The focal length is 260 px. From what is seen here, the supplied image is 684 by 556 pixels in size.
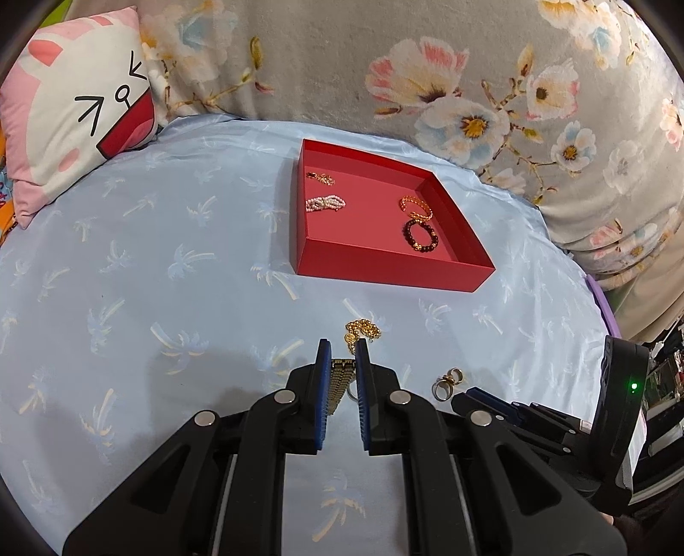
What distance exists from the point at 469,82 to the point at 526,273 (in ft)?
1.309

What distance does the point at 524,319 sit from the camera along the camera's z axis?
33.0 centimetres

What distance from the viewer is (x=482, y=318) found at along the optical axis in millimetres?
301

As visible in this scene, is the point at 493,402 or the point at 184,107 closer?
the point at 493,402

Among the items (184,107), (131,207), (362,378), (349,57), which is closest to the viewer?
(362,378)

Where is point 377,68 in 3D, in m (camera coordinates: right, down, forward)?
(0.067, -0.393, 0.377)

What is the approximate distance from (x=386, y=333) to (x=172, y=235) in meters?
0.244

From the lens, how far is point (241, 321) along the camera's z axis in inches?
8.08

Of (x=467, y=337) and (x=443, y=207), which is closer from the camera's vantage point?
(x=467, y=337)

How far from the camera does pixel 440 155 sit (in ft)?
1.798

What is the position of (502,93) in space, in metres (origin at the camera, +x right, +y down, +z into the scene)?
(0.334, -0.383, 0.371)

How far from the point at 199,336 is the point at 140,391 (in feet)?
0.224

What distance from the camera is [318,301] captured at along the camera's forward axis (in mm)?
244

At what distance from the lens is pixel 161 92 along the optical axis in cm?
34.7

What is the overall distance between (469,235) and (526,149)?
402 millimetres

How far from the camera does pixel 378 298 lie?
0.270 meters

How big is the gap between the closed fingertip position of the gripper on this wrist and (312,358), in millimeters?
83

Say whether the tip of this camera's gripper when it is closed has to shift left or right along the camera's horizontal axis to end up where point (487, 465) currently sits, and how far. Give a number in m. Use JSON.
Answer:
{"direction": "right", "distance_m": 0.036}

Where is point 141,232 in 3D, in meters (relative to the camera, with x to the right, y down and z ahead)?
(-0.219, -0.049, 0.223)

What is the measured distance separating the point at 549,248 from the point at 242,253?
0.756 m

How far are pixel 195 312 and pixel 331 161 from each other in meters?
0.322

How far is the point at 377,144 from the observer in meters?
0.498

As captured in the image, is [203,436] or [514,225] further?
[514,225]

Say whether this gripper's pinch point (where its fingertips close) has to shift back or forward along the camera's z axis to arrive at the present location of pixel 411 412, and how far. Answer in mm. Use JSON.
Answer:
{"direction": "back", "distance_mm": 63}

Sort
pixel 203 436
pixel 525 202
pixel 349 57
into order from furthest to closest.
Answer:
pixel 525 202 > pixel 349 57 > pixel 203 436

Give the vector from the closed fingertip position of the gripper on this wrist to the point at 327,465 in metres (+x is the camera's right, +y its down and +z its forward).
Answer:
(-0.010, 0.097, 0.020)

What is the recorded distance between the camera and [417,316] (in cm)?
27.0
